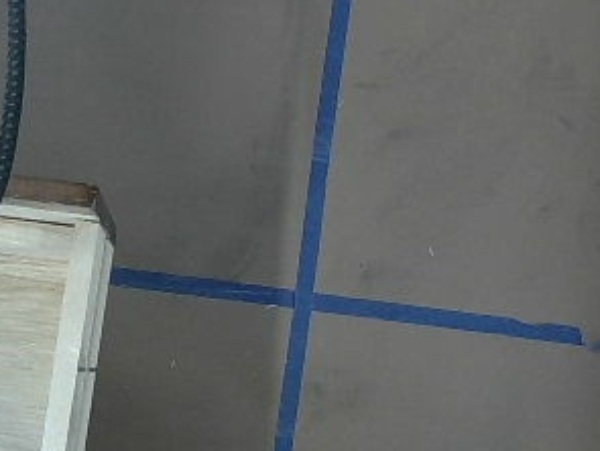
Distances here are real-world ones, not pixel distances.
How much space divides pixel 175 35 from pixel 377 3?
4.33 inches

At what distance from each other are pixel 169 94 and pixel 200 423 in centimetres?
17.9

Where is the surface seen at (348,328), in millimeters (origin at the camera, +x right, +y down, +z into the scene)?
(26, 56, 513)

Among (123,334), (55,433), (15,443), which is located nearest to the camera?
(55,433)

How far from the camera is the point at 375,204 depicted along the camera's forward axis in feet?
1.697

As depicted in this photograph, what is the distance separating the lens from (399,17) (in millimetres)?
522

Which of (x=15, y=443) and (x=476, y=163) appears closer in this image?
(x=15, y=443)

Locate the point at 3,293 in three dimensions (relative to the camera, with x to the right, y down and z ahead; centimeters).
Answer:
(-12.6, 2.9, 39.3)

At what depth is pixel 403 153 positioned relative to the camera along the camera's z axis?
52.0cm

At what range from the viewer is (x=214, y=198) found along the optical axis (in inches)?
20.07

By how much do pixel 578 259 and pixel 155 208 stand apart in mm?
231

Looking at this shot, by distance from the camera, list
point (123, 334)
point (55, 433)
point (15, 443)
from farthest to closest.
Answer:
point (123, 334) > point (15, 443) > point (55, 433)

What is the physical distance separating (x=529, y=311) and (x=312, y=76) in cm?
17.4

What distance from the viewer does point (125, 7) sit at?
50.9cm

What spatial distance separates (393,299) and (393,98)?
0.358 ft

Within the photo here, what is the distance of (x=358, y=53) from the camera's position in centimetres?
52.0

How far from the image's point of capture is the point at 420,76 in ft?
1.713

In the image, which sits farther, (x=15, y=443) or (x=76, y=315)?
(x=15, y=443)

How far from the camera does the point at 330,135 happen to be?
20.34 inches

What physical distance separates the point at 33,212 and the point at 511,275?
0.277 m

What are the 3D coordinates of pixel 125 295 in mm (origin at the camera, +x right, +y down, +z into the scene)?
(-94, 38, 504)

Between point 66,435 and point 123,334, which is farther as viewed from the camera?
point 123,334

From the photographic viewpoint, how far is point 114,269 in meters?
0.503
